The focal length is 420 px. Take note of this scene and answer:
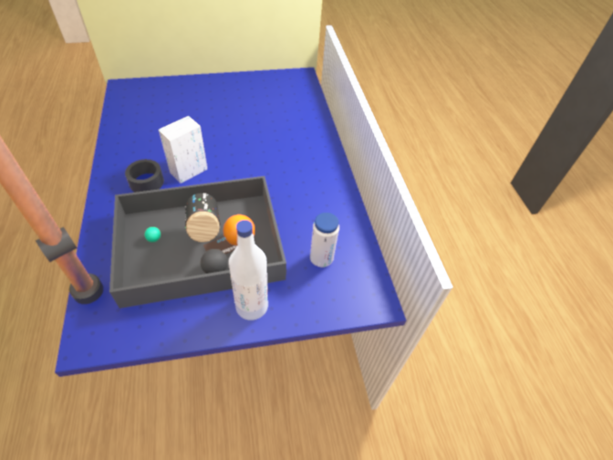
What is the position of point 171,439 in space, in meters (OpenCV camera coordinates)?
(-0.472, 0.728, 1.464)

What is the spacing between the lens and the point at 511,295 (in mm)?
1913

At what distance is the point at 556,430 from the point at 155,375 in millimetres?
1494

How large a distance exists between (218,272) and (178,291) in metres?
0.109

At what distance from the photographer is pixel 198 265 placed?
107.1 centimetres

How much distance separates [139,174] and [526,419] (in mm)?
1602

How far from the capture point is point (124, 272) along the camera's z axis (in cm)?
104.6

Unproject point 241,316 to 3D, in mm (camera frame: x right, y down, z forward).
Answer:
(-153, 202, 989)

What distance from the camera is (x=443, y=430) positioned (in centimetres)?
153.8

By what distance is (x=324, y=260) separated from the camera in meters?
1.064

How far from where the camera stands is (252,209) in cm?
119.8

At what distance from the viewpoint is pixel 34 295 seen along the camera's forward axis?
1777mm

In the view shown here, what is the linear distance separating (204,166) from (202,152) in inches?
2.15

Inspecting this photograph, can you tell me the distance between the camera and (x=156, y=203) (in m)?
1.159

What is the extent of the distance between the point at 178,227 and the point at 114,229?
0.541ft

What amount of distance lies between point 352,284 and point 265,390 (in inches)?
29.52

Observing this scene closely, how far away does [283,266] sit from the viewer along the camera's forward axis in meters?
1.010

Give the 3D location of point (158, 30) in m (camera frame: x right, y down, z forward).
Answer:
(-0.517, -0.694, 1.464)
